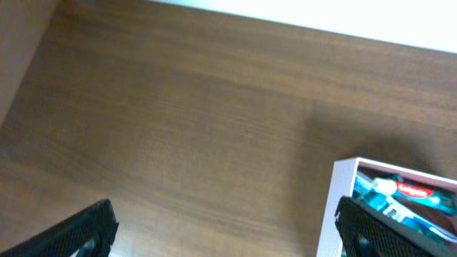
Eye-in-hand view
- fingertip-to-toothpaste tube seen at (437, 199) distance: 40.8cm
